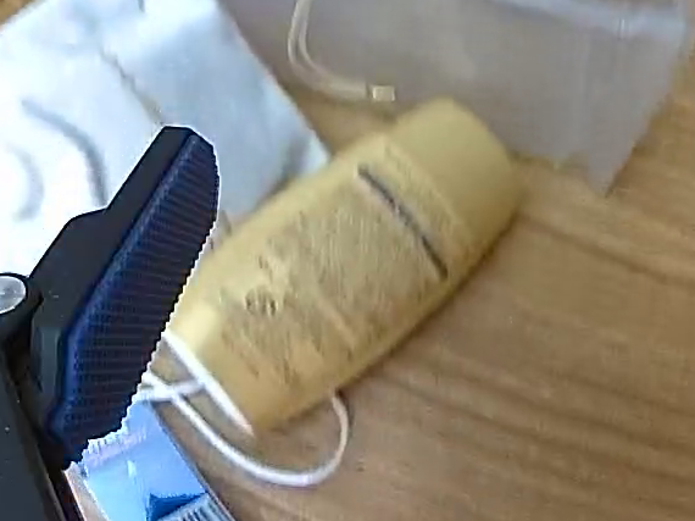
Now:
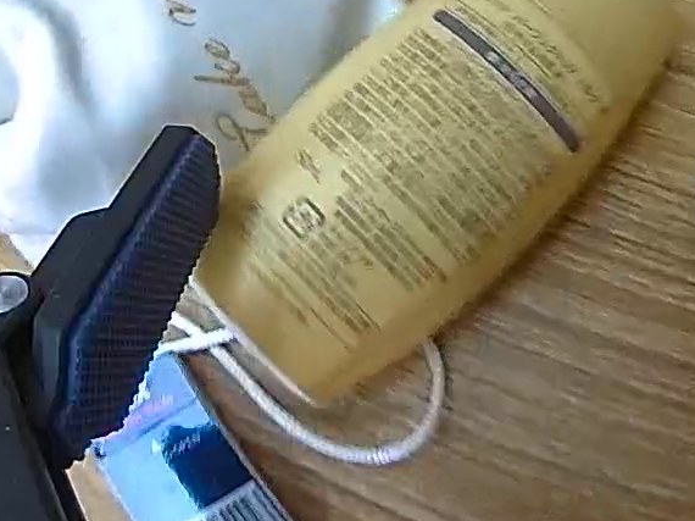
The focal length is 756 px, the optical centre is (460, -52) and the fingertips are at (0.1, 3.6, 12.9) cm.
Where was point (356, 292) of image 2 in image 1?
[292, 359]
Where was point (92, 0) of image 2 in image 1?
[111, 133]
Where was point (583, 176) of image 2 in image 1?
[448, 295]
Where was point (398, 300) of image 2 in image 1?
[319, 368]
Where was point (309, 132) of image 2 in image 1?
[265, 243]
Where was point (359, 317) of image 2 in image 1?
[293, 377]
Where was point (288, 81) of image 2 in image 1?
[248, 206]
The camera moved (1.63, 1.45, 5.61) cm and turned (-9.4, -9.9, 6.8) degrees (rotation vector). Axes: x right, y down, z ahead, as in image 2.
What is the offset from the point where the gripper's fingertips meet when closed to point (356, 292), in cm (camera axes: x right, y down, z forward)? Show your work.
In image 1: (292, 359)
Lens distortion: too large to triangulate
Depth by eye: about 11.0 cm
Right of the camera: about -1.6 cm
Down from the camera: about 5.4 cm
From the fingertips = (right, down, depth) - fingertips = (-1.6, 5.4, 11.0) - (0.1, 3.6, 12.9) = (-1.7, 1.8, -1.9) cm
Between the fingers? maybe
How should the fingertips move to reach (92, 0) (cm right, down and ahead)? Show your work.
In image 1: (111, 133)
Lens distortion: large, but it mostly cancels out here
Without the rotation = (111, 133) rotated by (9.4, 9.9, -6.8) degrees = (281, 28)
Shift in x = 281 - 92 = 189 px
Pixels from centre = 281 - 460 = -179 px
Depth = (focal length * move right - pixels from centre * move ahead) / shift = (756 * 1.63 - (-179) * 5.61) / 189 = (1232.28 - (-1004.19)) / 189 = 2236.47 / 189 = 11.8 cm
Right of the camera: about -6.3 cm
Down from the camera: about 0.9 cm
From the fingertips = (right, down, depth) - fingertips = (-6.3, 0.9, 11.8) - (0.1, 3.6, 12.9) = (-6.4, -2.7, -1.1) cm
Between the fingers? no
